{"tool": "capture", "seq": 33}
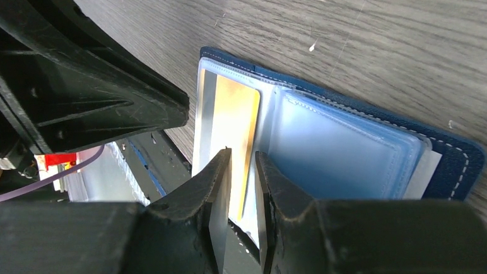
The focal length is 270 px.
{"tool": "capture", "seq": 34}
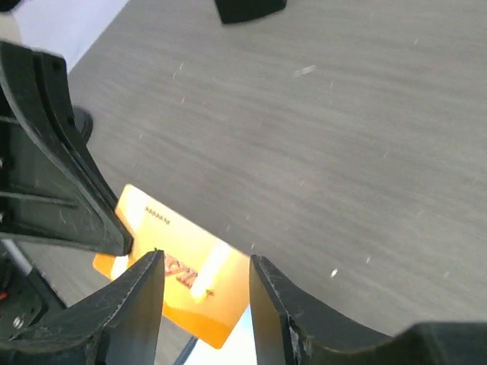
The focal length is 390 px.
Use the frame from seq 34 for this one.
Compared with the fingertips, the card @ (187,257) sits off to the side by 1 cm to the left.
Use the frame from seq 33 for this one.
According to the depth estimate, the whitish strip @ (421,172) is 9 cm from the camera.
